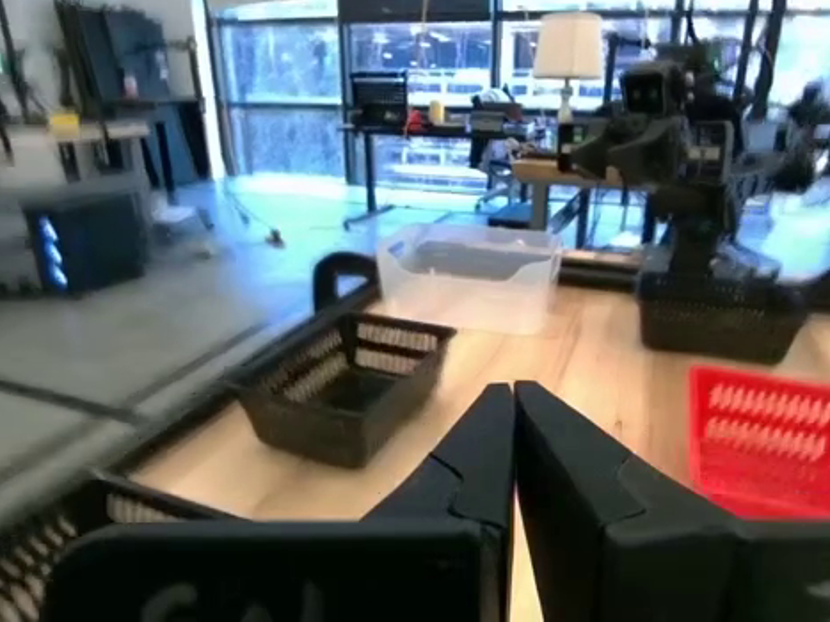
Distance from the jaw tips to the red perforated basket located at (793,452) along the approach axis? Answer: 25.3 centimetres
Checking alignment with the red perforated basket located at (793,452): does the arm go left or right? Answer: right
